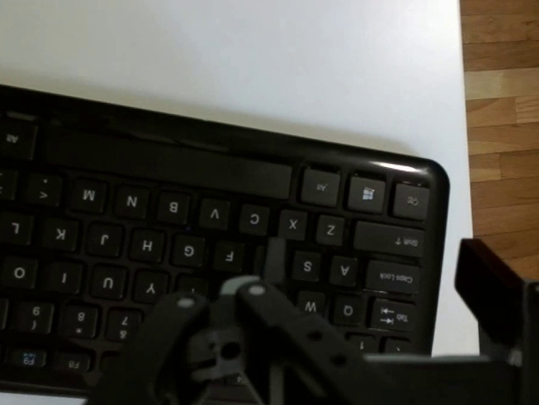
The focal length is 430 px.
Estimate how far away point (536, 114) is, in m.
0.993
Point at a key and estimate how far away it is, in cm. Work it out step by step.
Pixel: (345, 271)
Endpoints: (341, 286), (345, 256)
Apparent size = √((345 - 341)² + (286 - 256)²) = 30 px
Physical size ≈ 1.5 cm
Distance from the camera = focal length · physical size / apparent size = 430 · 1.5 / 30 = 21.5 cm
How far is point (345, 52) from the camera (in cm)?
22.9
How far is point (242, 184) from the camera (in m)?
0.209
